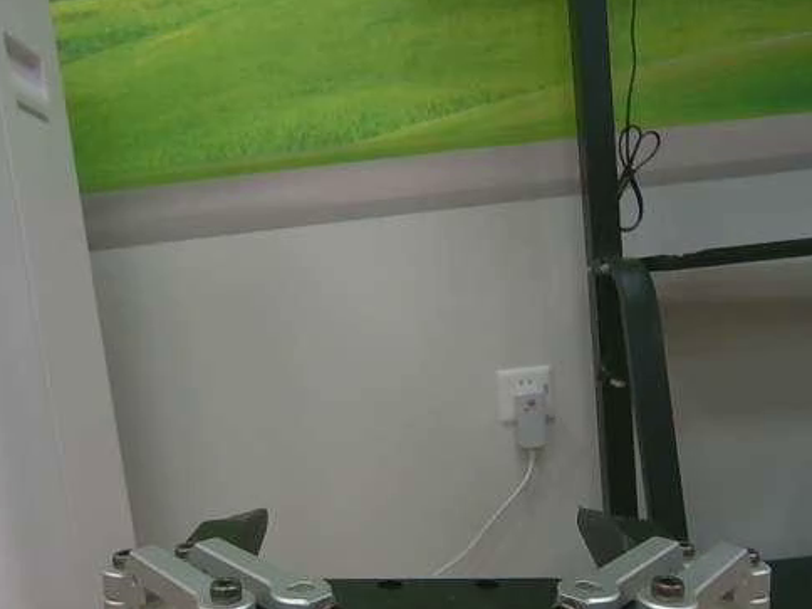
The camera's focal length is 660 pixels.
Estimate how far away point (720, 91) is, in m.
0.989
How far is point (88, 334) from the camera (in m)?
0.761
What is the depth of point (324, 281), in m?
1.012
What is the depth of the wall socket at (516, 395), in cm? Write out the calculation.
Real size ≈ 8.3 cm
Edges: (497, 397), (550, 392)
Size in the image = √((550 - 497)² + (397 - 392)²) = 53 px
Distance from the camera = focal length × real size / size in the image = 660 × 8.3 / 53 = 103.4 cm
